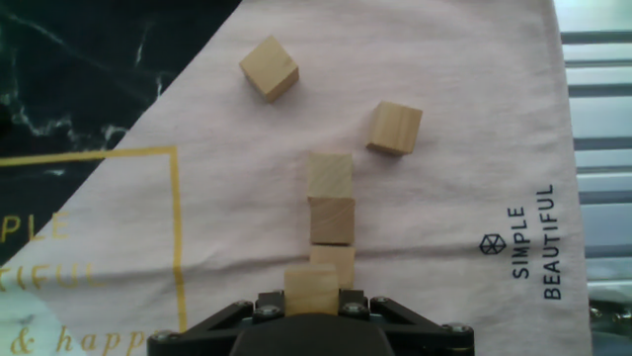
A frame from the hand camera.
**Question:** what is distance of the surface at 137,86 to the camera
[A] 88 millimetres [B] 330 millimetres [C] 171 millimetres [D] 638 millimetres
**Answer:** B

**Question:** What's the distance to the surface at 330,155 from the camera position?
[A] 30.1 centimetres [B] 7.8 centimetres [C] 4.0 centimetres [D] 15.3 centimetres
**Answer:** A

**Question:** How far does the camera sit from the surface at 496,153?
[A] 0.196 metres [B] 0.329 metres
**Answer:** B

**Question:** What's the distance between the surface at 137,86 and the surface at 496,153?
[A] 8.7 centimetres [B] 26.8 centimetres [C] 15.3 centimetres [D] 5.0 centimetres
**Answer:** B

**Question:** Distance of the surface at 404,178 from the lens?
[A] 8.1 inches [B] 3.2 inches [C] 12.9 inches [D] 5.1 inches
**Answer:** C

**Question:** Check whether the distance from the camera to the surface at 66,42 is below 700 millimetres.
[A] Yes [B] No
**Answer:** A

